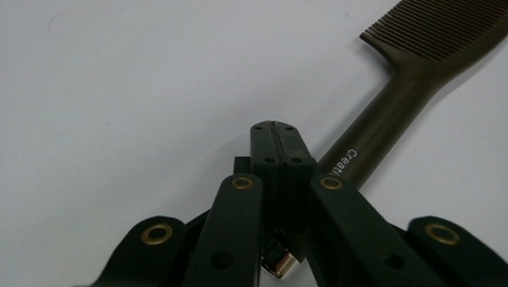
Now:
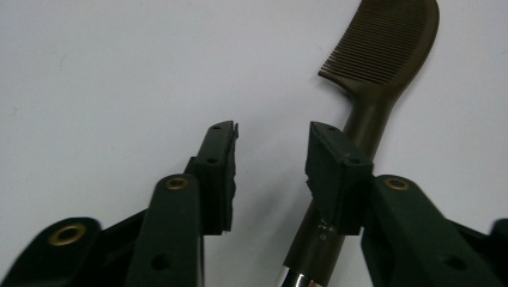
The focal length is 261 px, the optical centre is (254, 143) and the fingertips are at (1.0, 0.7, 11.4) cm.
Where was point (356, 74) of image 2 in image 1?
[405, 44]
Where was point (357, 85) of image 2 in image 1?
[402, 57]
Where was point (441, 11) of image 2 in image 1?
out of view
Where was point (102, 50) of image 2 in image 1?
[96, 12]
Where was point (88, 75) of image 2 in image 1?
[79, 41]
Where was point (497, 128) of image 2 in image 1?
out of view
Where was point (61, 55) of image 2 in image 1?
[50, 17]
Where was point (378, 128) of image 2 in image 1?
[412, 108]
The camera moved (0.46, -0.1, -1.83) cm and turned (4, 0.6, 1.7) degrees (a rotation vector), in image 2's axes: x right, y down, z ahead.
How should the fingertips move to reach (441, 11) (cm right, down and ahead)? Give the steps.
Match in image 1: out of view, so can't triangulate
Depth by eye ≈ 17.6 cm
Right of the camera ≈ 12.8 cm
Down from the camera ≈ -9.1 cm
From the fingertips = (right, down, depth) − fingertips = (12.8, -9.1, 17.6) − (1.0, 0.7, 11.4) = (11.8, -9.8, 6.2) cm
Is that point where the fingertips would close? no
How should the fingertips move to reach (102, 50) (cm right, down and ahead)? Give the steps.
Match in image 1: (96, 12)
Lens distortion: small, but the point shifts too little to triangulate reliably
Depth by eye ≈ 18.0 cm
Right of the camera = (x − centre x) × depth / focal length = (102 − 254) × 18.0 / 261 = -10.5 cm
Down from the camera = (y − centre y) × depth / focal length = (50 − 143) × 18.0 / 261 = -6.4 cm
From the fingertips = (right, down, depth) − fingertips = (-10.5, -6.4, 18.0) − (1.0, 0.7, 11.4) = (-11.5, -7.1, 6.6) cm
Is that point where the fingertips would close? no
